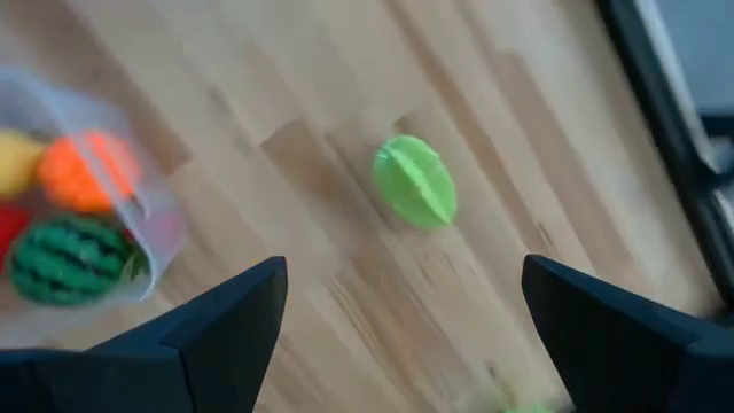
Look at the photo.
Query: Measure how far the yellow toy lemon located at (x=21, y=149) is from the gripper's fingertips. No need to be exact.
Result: 25 cm
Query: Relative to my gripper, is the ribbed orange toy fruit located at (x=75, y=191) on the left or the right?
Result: left
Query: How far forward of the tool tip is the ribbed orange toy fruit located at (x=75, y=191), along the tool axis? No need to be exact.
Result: 11 cm
